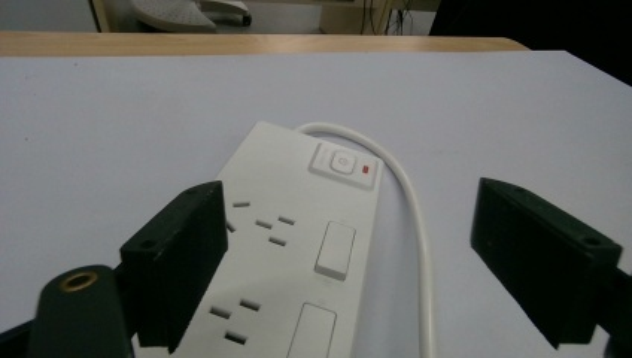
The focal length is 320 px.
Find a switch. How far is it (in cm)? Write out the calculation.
Location: (333, 264)
Edges: (323, 246), (350, 255)
Size in pixels = √((350 − 323)² + (255 − 246)²) = 28 px
Physical size ≈ 1.3 cm
Depth = focal length × physical size / size in pixels = 320 × 1.3 / 28 = 14.9 cm
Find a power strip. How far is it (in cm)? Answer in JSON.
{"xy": [277, 312], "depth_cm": 12.5}
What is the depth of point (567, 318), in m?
0.068
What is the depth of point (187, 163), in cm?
20.4
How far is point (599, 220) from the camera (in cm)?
23.9
